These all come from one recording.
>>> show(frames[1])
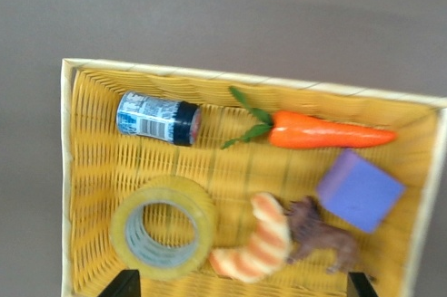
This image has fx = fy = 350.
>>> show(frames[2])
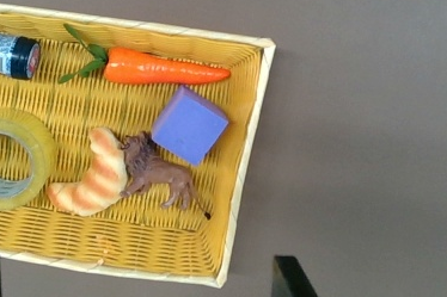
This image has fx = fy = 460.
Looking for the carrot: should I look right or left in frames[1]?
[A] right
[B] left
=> [A] right
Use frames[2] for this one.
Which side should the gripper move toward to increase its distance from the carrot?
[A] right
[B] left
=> [A] right
